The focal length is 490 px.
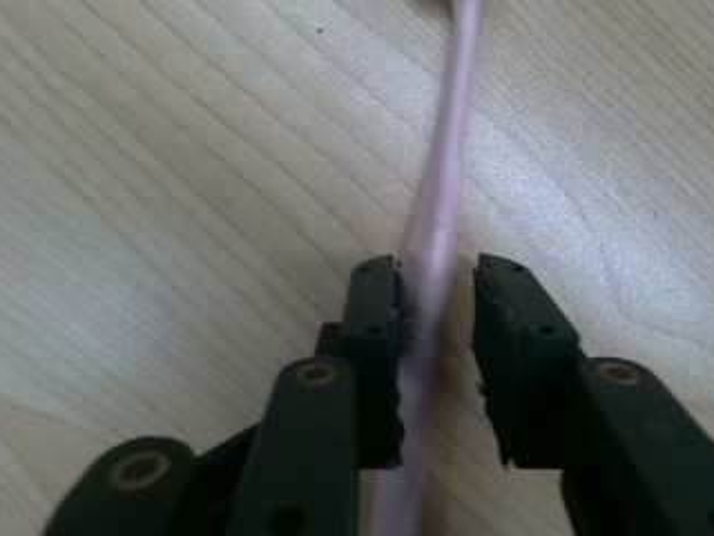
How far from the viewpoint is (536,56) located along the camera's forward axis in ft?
0.363

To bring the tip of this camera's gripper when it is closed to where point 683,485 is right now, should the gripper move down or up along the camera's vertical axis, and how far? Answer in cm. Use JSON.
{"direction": "down", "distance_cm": 1.6}

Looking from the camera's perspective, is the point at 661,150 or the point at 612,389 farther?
the point at 661,150

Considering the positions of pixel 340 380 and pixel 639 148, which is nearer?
pixel 340 380

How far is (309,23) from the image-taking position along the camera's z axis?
4.60 inches

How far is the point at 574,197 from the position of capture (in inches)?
4.37

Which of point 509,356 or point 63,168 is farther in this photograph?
point 63,168

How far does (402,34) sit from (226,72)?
0.043 m

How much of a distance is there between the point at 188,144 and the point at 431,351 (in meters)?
0.077

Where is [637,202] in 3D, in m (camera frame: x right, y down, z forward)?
(0.066, -0.016, 0.109)

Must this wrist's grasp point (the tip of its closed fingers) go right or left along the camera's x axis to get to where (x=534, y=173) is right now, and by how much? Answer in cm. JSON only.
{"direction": "right", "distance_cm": 2.5}

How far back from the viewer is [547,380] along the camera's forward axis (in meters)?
0.071

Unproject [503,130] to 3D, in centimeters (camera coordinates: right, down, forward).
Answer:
(3.5, -3.2, 11.2)

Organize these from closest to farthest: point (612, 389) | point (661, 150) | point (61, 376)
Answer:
point (612, 389), point (661, 150), point (61, 376)

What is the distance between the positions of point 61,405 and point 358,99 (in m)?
0.107

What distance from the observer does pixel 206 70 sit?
120 mm

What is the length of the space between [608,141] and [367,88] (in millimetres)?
58

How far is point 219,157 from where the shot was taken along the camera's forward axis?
121mm

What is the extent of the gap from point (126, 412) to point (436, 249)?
0.088m

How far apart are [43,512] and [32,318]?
50 mm

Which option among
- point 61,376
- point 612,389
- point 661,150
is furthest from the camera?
point 61,376

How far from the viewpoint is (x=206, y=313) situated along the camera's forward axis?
0.123 m

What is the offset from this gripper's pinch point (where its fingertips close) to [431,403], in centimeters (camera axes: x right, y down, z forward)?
(0.0, 2.5, 0.0)

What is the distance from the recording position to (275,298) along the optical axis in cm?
12.1

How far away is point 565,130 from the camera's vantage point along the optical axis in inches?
4.35

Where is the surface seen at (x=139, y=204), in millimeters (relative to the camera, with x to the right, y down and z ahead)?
(-53, -16, 124)

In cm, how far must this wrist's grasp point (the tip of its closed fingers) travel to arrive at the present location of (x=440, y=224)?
1.7
